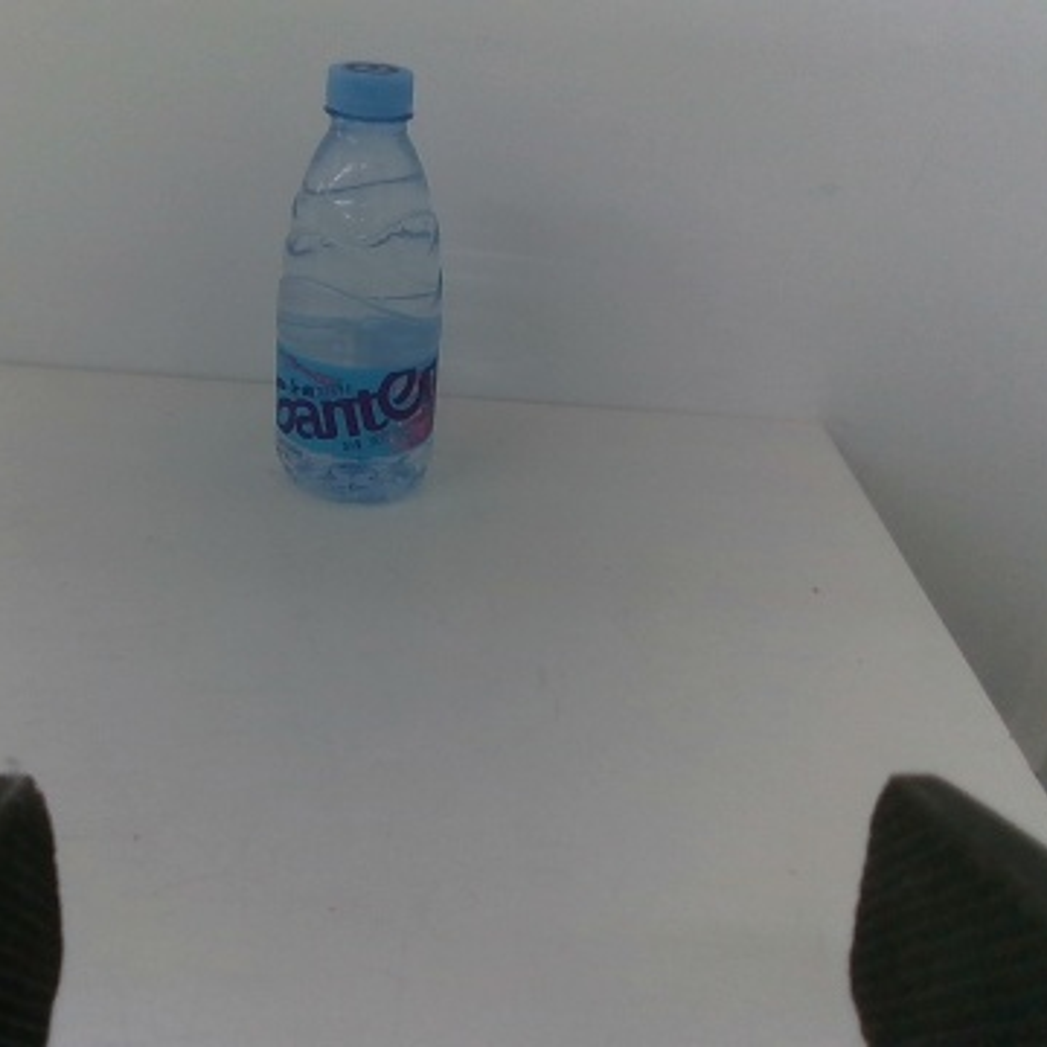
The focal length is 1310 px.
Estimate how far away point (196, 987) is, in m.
0.31
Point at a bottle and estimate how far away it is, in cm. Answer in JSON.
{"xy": [362, 274], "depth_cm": 49.5}
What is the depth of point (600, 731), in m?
0.42
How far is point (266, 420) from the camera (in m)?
0.61
